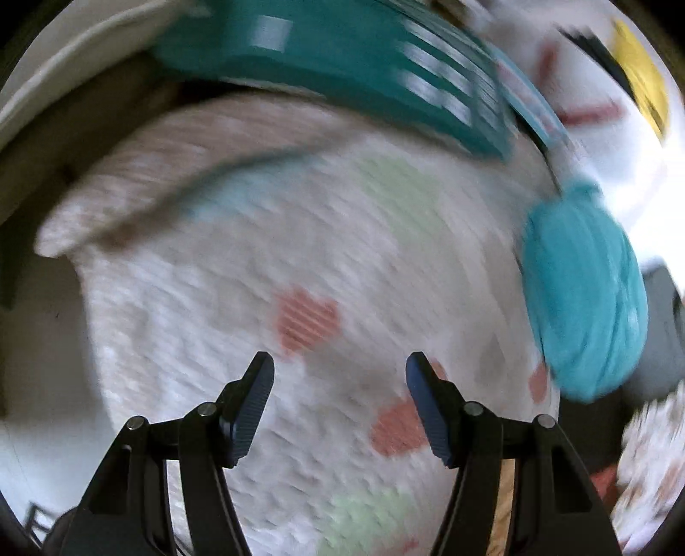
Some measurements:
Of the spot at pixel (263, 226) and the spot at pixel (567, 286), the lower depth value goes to the spot at pixel (263, 226).
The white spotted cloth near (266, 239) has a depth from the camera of 6.1 inches.
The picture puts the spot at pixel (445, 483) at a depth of 8.1 inches.
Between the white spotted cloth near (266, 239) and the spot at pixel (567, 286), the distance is 14.2 inches.
